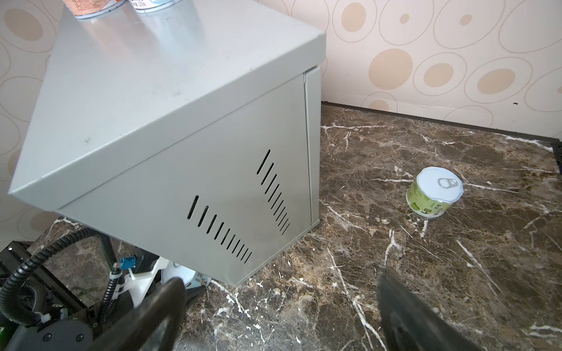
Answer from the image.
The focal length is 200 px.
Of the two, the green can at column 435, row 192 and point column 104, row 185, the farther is the green can at column 435, row 192.
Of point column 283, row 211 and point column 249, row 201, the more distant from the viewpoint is point column 283, row 211.
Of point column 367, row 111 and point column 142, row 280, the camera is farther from point column 367, row 111.
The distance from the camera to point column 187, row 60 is 15 centimetres.
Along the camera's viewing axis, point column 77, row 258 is 47 centimetres out.
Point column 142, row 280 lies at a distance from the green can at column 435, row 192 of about 52 centimetres.
